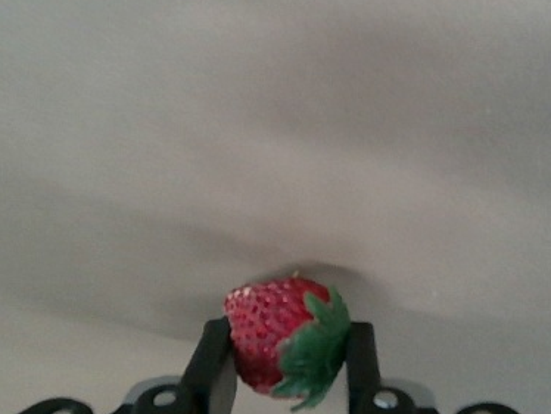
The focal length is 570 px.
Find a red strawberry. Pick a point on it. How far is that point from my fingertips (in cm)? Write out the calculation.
Where the fingertips would meet: at (293, 355), depth ≈ 16.4 cm
Red strawberry: at (289, 323), depth ≈ 14.2 cm
Ahead = object depth - fingertip depth = 14.2 - 16.4 = -2.2 cm
Right of the fingertips ≈ 0.1 cm
Down from the fingertips ≈ -1.6 cm
Straight-line distance = √(ahead² + right² + down²) = √((-2.2)² + 0.1² + (-1.6)²) = 2.7 cm
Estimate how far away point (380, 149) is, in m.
0.154
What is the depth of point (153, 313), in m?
0.175
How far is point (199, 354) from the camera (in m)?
0.139
